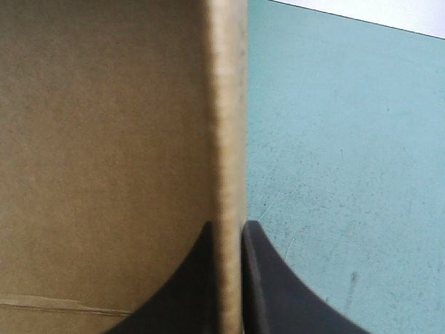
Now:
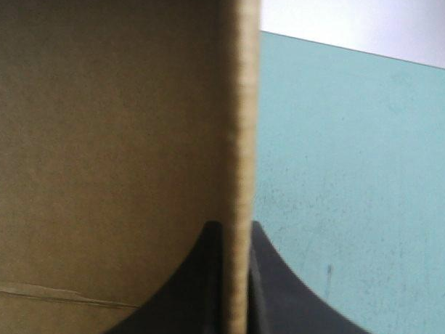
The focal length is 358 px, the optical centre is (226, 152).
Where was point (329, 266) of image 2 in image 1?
[354, 273]
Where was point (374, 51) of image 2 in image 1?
[433, 33]
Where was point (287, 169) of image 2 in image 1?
[317, 163]
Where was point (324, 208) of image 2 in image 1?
[356, 208]
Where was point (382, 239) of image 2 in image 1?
[419, 249]
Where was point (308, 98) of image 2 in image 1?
[351, 84]
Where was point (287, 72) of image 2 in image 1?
[329, 55]
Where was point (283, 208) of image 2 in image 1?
[309, 205]
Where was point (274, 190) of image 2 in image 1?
[300, 185]
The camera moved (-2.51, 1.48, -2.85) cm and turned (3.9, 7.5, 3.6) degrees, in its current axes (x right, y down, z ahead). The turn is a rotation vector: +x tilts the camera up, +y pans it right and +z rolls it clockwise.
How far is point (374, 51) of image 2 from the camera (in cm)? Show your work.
In image 1: (433, 33)
Lens distortion: small
With the camera's turn undone = (433, 33) rotated by (-3.9, -7.5, -3.6) degrees = (365, 56)
Parallax in x = 365 − 374 = -9 px, too small to triangulate
Depth ≈ 58.0 cm
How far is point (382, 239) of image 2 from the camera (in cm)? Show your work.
In image 1: (419, 249)
Lens distortion: small
With the camera's turn undone = (419, 249) rotated by (-3.9, -7.5, -3.6) degrees = (371, 258)
Parallax in y = 258 − 239 = 19 px
Pixels from centre = 258 − 152 = 106 px
Depth = (focal length × move down − pixels from centre × move ahead) / parallax = (358 × 1.48 − 106 × (-2.85)) / 19 = (529.84 − (-302.1)) / 19 = 831.94 / 19 = 43.8 cm
